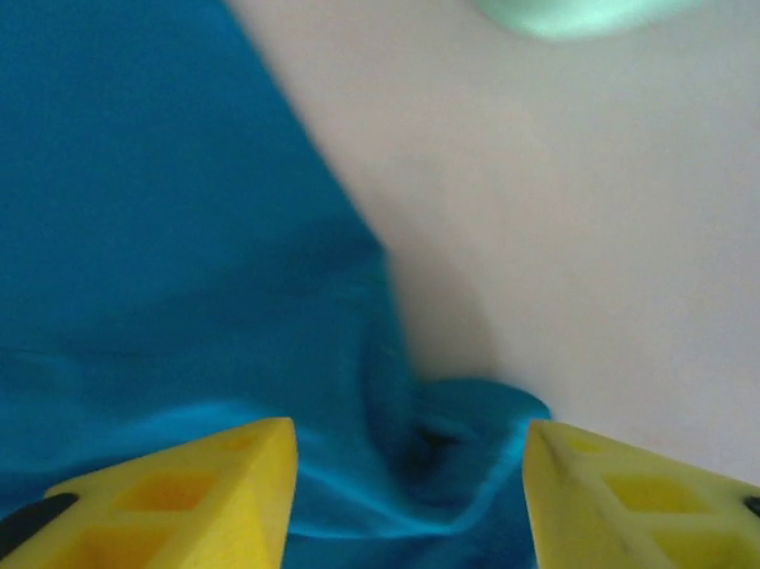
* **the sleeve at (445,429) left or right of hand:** Right.
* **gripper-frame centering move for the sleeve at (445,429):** Right 13mm; down 60mm.
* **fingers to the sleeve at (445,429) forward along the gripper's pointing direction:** 63mm.
